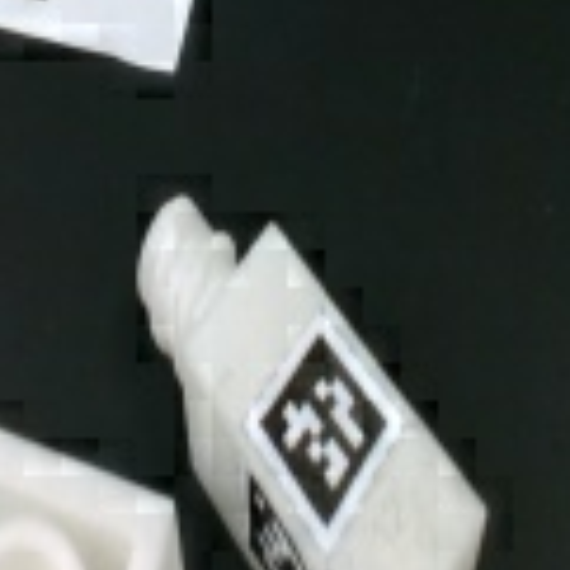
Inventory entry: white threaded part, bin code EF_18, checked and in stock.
How much deeper does pixel [7, 16] sit in the image than pixel [539, 496]?
I'd say 2.5 in.

Tell me the distance between the camera and the leg located at [322, 421].
Roughly 6.3 in.

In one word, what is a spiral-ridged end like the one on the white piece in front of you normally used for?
Fastening

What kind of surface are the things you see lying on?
A plain black surface

Using depth, how far is pixel [105, 313] from the leg located at [322, 421]?
roughly 3.0 in

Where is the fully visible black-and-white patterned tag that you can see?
It is on a flat side of the white piece with the ridged end.

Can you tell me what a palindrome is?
A palindrome is a word or phrase that reads the same forwards and backwards.

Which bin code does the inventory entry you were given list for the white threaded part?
Bin code EF_18

